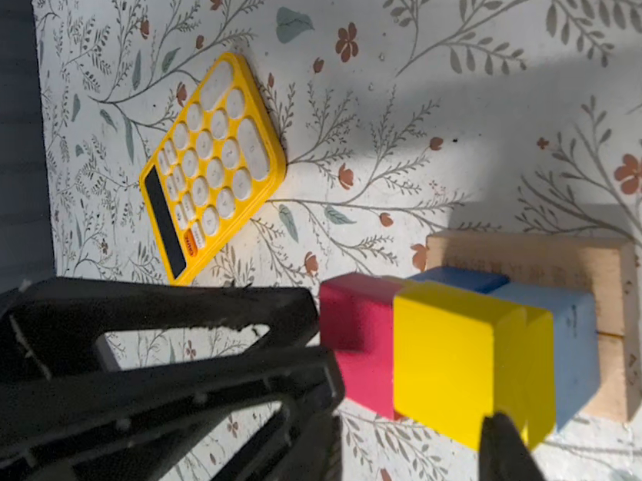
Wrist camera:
- Estimate the camera's range to the yellow calculator at (x=214, y=163). Round it. Say it as you would aloud.
- thirty-two centimetres
- Determine whether pixel (x=610, y=24) is positioned farther from the camera than pixel (x=182, y=51).
- no
- Depth of pixel (x=245, y=297) from the viewer? Round it. Say it as you would aloud.
- sixteen centimetres
- From this vantage point, how far off is pixel (x=511, y=379)? Round it. Say it as you would aloud.
- twelve centimetres
